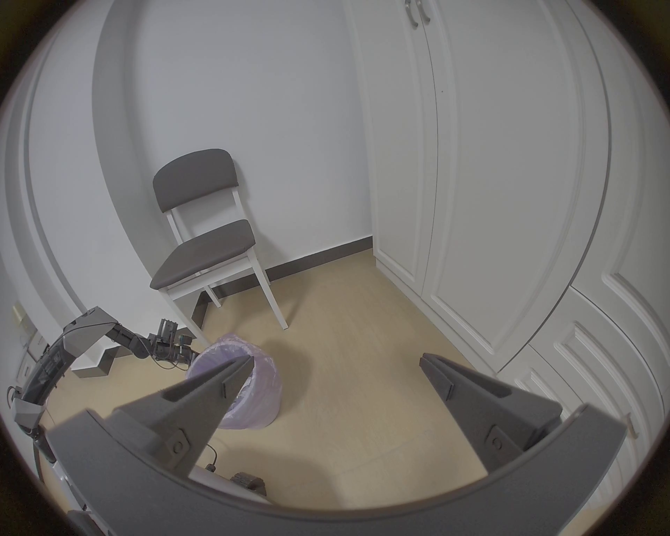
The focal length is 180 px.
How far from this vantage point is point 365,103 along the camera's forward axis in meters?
0.562

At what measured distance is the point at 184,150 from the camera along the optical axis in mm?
577

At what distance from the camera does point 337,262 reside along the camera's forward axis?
1.158 m

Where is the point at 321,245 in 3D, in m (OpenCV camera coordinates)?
(-0.079, -0.142, 1.101)

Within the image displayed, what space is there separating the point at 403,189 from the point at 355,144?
0.493 metres

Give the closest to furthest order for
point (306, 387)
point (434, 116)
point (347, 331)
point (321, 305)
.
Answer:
point (434, 116) → point (306, 387) → point (347, 331) → point (321, 305)

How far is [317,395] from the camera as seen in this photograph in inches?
20.53

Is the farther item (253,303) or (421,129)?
(253,303)

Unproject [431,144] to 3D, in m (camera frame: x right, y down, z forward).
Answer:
(0.265, -0.338, 0.399)

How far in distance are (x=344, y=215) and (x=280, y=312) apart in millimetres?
665

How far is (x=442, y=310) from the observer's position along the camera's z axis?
0.578m

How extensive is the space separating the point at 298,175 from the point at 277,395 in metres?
0.925

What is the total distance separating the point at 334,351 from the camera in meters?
0.656

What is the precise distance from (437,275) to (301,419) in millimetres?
646

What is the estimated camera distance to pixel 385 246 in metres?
0.855

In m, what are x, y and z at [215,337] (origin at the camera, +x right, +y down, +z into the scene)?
(-0.590, 0.343, 0.763)

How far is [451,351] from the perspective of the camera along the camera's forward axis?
565 millimetres

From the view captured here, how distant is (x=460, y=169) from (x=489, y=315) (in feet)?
1.281

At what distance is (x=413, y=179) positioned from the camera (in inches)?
20.65

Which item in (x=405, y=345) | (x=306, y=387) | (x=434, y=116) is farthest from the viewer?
(x=405, y=345)

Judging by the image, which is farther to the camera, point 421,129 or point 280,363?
point 280,363

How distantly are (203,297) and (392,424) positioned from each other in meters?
1.144

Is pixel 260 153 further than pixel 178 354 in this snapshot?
Yes
